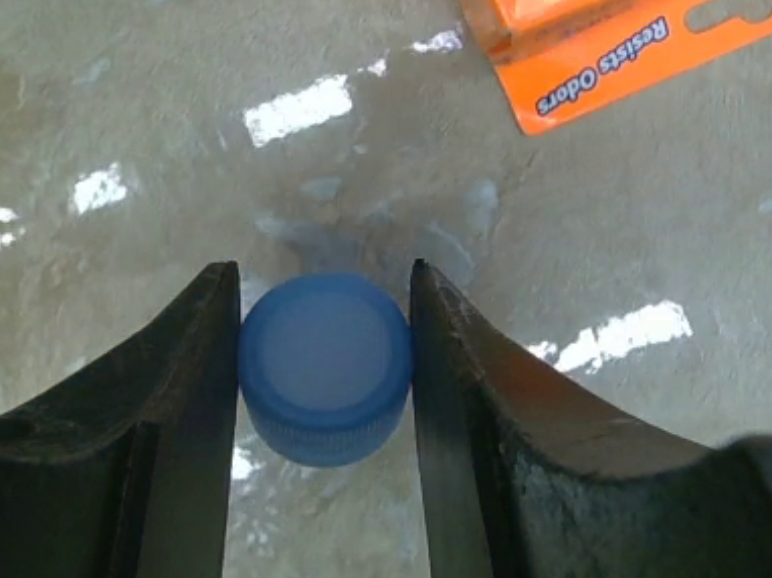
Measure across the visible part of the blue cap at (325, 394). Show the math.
True size ≈ 3.1 cm
Edge pixels: (325, 273), (325, 465)
Size in the image = 465 - 273 = 192 px
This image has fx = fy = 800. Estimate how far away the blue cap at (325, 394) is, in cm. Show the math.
Distance = focal length × true size / size in the image = 800 × 3.1 / 192 = 12.9 cm
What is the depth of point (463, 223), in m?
0.165
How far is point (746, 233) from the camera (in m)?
0.159
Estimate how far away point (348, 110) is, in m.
0.165
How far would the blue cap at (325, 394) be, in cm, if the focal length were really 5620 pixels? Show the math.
Distance = focal length × true size / size in the image = 5620 × 3.1 / 192 = 90.7 cm
